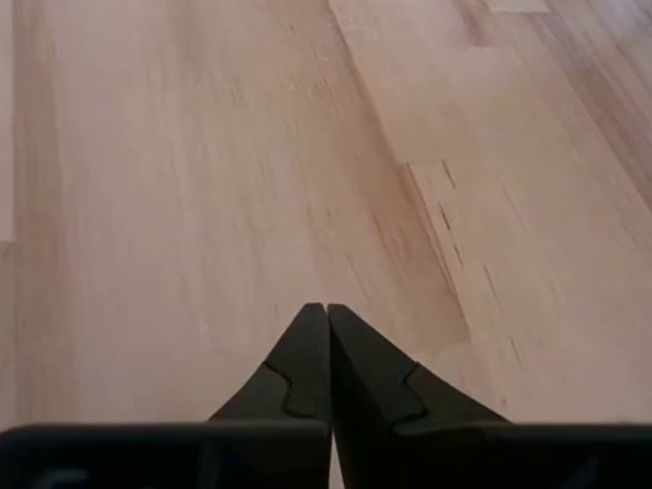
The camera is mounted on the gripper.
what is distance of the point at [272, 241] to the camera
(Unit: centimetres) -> About 16.0 centimetres.
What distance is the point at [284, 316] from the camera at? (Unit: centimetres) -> About 15.0 centimetres.
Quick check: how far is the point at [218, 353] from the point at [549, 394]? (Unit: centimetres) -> About 10.9 centimetres.
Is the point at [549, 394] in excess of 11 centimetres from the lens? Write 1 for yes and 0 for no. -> 1
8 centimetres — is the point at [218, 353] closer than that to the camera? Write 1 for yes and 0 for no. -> 0
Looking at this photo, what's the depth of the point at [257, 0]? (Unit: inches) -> About 8.5 inches.
